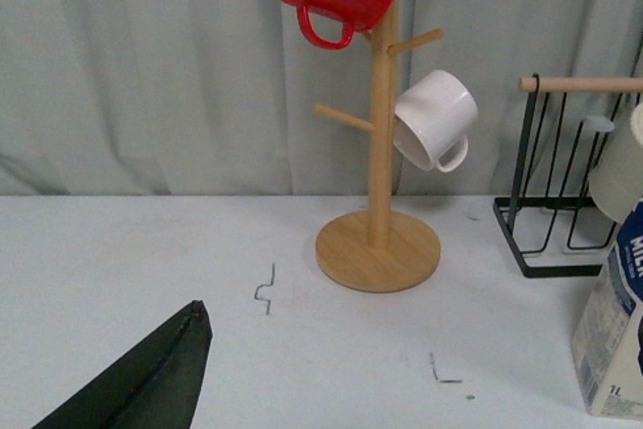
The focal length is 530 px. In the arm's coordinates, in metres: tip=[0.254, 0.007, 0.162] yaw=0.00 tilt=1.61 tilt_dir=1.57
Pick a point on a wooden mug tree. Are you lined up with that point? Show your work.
Wooden mug tree: pixel (378, 136)
Going straight down, the gripper lands: below the picture
Offset right in the picture ≈ 0.005 m
Offset up in the picture ≈ 0.351 m
Picture right, in the arm's axes = (cos(yaw), sin(yaw)) = (cos(0.00), sin(0.00)) = (1.000, 0.000)
Picture up, in the arm's axes = (-sin(yaw), cos(yaw)) = (0.000, 1.000)
Move = offset right × picture right + offset up × picture up = 0.005 × (1.000, 0.000) + 0.351 × (0.000, 1.000) = (0.005, 0.351) m
New position = tip + move = (0.254, 0.007) + (0.005, 0.351) = (0.259, 0.358) m
Length of the move = √(0.005² + 0.351²) = 0.351 m
Lined up (within 0.02 m)? 0.351 ≥ 0.02, so no
